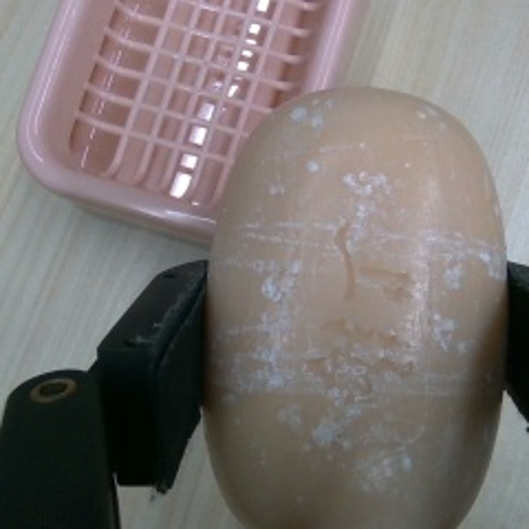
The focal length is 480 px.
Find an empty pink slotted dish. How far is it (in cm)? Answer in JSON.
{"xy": [173, 100], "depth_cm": 15.9}
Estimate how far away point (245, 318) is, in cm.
7.8
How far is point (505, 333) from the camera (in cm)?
8.6
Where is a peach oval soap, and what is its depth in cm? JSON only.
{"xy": [355, 307], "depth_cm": 7.4}
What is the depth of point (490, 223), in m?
0.085
